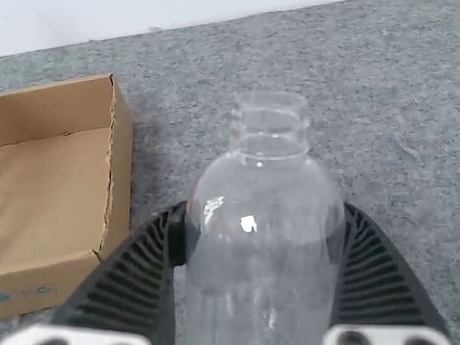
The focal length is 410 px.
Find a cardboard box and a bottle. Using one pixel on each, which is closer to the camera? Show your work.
Cardboard box: pixel (57, 138), depth ≈ 35.1 cm
Bottle: pixel (264, 219), depth ≈ 10.8 cm
Comparison: 10.8 < 35.1
Closer to the camera: bottle
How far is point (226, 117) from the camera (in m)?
0.358
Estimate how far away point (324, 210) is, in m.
0.111
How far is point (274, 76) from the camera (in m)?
0.390
